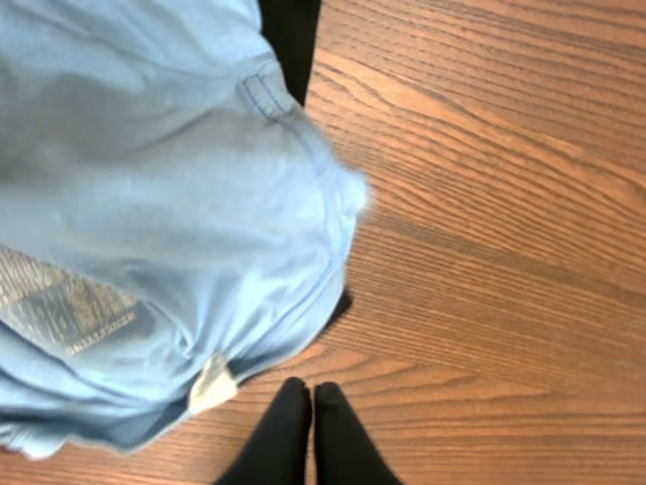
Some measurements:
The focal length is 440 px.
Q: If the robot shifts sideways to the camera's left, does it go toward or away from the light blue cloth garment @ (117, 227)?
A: toward
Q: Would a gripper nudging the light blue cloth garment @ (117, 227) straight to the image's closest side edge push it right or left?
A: left
